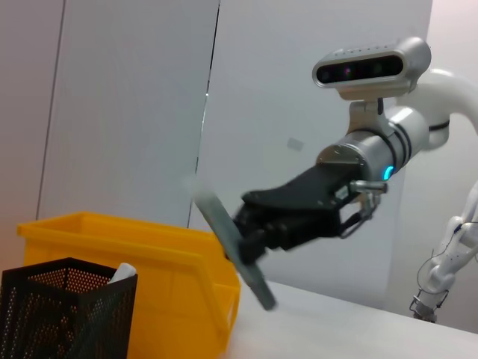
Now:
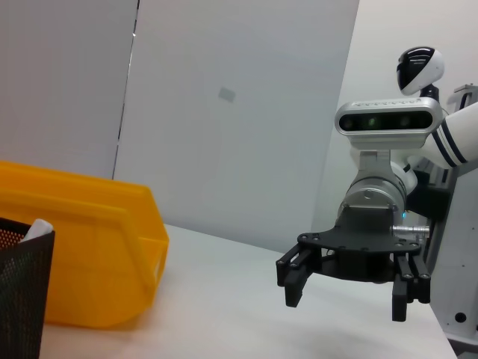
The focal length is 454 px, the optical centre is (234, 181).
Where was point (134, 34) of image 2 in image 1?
[207, 93]
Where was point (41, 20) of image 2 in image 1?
[125, 87]
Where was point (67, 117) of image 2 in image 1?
[147, 172]
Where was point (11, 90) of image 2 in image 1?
[99, 150]
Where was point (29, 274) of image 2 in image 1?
[115, 314]
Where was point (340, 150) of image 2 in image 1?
[418, 196]
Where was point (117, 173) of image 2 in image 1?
[192, 223]
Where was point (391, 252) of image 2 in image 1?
moved
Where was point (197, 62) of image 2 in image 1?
[265, 115]
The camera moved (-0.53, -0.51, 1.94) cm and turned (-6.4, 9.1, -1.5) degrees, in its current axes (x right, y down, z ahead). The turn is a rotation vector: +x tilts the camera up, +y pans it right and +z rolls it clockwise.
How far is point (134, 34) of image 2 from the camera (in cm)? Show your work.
In image 1: (207, 93)
Lens distortion: small
With the camera's turn undone = (207, 93) rotated by (6.4, -9.1, 1.5) degrees = (135, 35)
Shift in x = 135 - 134 = 1 px, too small to triangulate
Depth ≈ 87.4 cm
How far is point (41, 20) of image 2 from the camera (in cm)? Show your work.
In image 1: (125, 87)
Lens distortion: small
With the camera's turn undone = (125, 87) rotated by (6.4, -9.1, 1.5) degrees = (44, 22)
Shift in x = 44 - 41 = 3 px, too small to triangulate
Depth ≈ 85.6 cm
